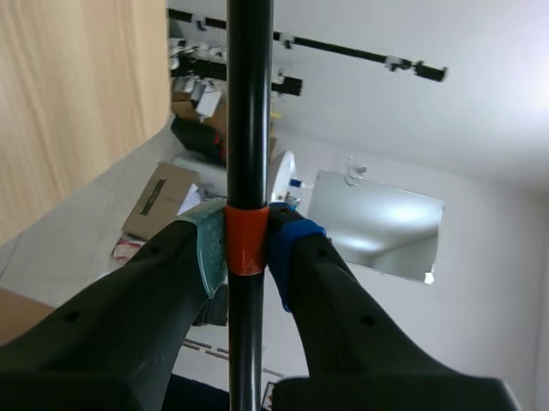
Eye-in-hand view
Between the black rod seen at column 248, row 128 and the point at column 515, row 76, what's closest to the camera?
the black rod seen at column 248, row 128

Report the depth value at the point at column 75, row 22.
roughly 30.7cm

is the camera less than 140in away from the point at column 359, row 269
yes

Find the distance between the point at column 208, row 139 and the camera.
roughly 211.0cm

